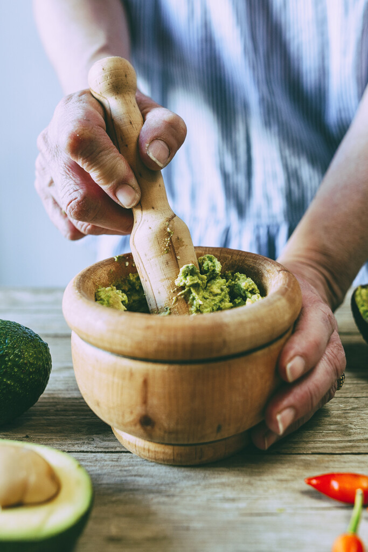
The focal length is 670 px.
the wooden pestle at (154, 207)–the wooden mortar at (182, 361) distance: 12.1 cm.
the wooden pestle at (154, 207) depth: 40.8 cm.
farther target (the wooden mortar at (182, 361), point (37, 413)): Point (37, 413).
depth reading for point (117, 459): 36.6 cm.
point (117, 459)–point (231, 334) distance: 10.5 cm.
